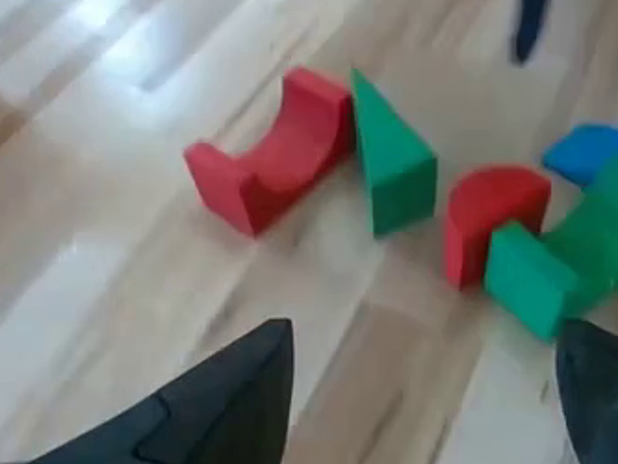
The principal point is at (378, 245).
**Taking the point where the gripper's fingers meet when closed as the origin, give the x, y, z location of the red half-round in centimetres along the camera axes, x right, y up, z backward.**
(2.5, 3.0, -7.8)

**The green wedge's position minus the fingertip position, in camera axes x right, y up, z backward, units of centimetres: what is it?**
(-0.5, 5.0, -9.4)

